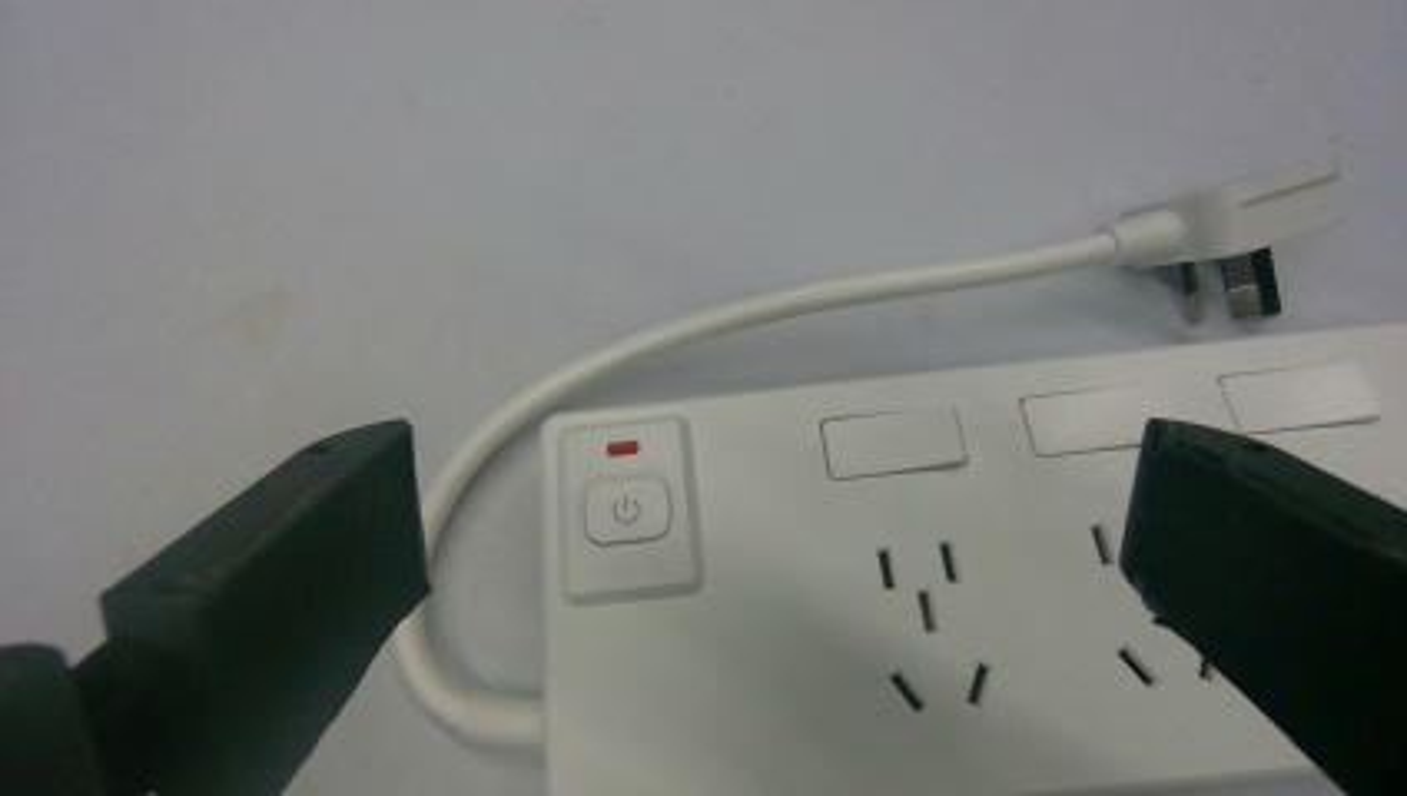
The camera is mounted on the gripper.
How broad is the square power button located at column 628, row 515 (inches)? Format: JSON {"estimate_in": 1.1}
